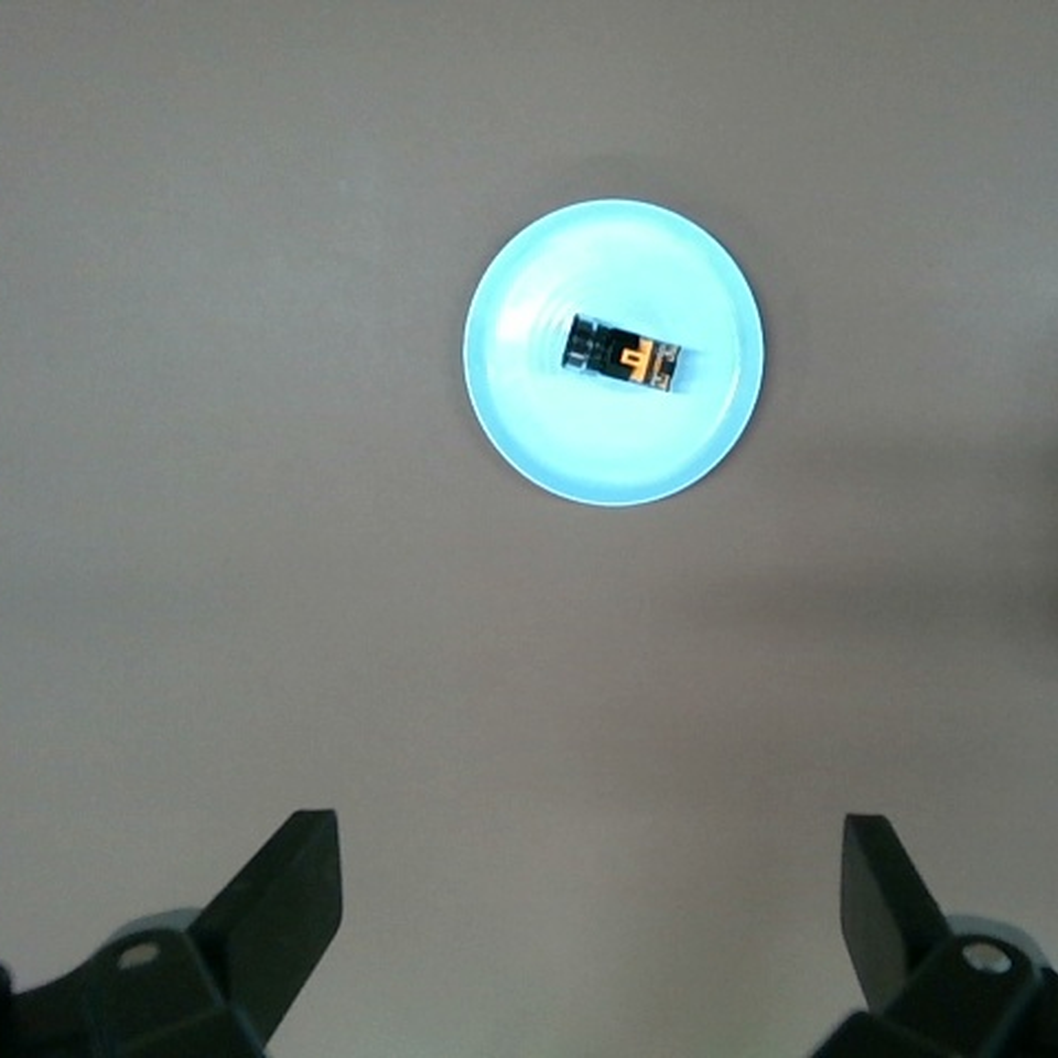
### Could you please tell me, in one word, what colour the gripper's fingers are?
Black

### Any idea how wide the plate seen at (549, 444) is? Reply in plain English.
0.186 m

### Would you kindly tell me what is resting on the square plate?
The plate is round, not square; a small black and orange object is on it.

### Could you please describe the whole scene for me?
A round, light blue plate sits on a plain greyish surface, with a small black and orange object lying on it. Two dark gripper fingers reach in from the bottom corners of the view, and the rest of the surface is empty.

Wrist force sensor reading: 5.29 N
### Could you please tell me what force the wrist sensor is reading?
The wrist force sensor is reading 5.29 N.

